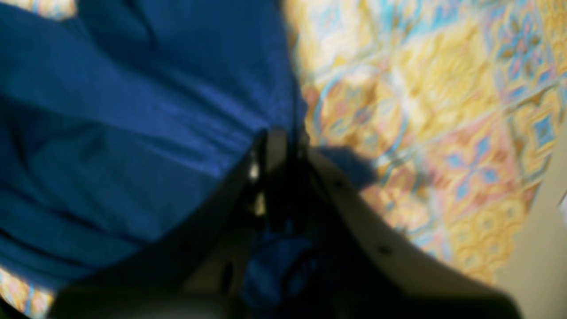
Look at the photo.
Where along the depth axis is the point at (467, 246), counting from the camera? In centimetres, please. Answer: Approximately 24.9 cm.
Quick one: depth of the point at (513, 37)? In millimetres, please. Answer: I'd say 231 mm.
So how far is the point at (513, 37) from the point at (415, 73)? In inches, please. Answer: approx 4.3 in
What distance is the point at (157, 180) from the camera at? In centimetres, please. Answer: Somewhere near 18.0 cm.
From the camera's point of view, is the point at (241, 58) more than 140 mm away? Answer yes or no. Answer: yes
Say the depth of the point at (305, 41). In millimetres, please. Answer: Approximately 204 mm.
